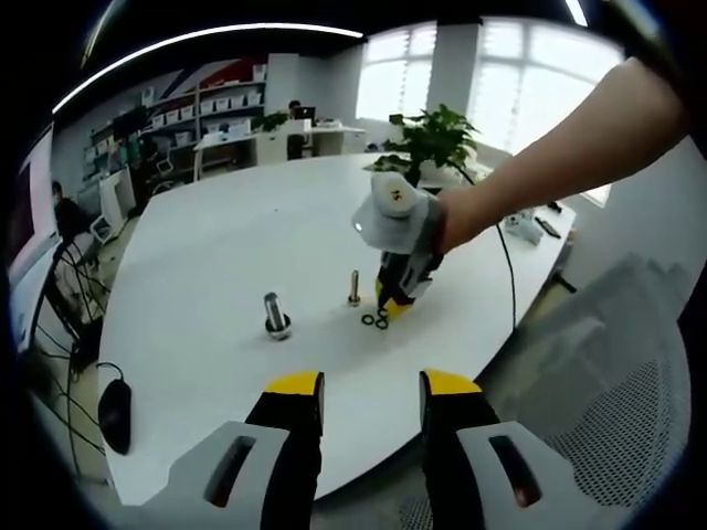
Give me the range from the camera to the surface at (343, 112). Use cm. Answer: 378.5
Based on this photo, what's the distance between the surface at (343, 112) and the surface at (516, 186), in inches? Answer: 185.5
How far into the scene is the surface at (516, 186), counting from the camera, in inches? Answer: 7.6
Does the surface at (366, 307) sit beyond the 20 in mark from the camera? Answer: no
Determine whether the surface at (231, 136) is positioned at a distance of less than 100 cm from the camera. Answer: no
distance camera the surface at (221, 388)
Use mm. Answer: 213
